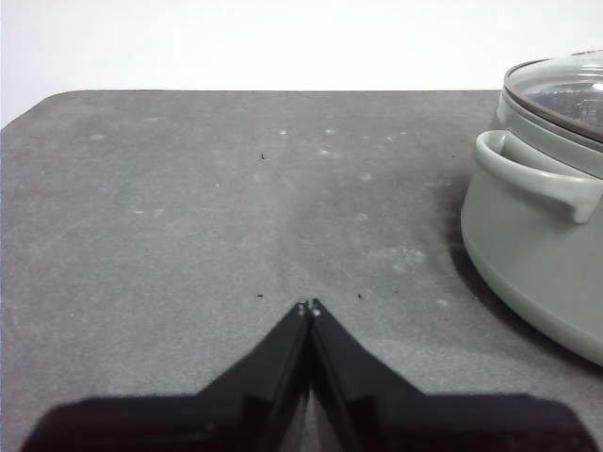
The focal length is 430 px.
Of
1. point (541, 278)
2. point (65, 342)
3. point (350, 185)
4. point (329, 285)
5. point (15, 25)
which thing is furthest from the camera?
point (15, 25)

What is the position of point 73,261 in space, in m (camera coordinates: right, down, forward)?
(-0.185, 0.027, 0.339)

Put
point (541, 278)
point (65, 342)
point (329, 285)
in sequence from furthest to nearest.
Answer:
point (329, 285), point (65, 342), point (541, 278)

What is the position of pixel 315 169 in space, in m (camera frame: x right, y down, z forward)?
(0.007, -0.065, 0.489)

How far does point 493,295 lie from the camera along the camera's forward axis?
0.318 metres

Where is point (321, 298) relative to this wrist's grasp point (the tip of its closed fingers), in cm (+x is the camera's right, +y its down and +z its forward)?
(1.0, 2.6, 17.8)

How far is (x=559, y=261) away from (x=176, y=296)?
0.806 ft

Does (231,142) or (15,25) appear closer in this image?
(231,142)

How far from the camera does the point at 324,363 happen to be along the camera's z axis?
0.092 meters

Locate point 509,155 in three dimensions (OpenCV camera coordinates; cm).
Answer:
(12.0, -4.2, 25.6)

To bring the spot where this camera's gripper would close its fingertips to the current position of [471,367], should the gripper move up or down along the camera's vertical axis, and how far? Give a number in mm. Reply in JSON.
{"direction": "down", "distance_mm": 60}

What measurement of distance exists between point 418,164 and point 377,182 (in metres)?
0.072

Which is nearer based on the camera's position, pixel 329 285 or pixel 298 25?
pixel 329 285

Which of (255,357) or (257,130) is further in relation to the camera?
(257,130)

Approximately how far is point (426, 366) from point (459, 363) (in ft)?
0.069

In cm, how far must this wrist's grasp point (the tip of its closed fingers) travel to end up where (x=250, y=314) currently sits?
17.2

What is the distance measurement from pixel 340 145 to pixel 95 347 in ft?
1.243

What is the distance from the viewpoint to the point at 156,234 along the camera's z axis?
1.223 ft

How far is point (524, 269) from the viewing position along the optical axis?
257 millimetres

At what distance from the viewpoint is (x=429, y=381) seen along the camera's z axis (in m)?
0.254

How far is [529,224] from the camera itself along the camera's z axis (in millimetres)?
247

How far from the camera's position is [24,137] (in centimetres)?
55.1

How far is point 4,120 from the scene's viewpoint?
0.740 metres

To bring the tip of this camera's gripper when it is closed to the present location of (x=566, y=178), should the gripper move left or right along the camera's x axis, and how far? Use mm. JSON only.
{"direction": "right", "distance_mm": 124}

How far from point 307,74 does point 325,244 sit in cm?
47.7

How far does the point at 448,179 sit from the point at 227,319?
302mm

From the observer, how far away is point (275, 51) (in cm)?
72.5
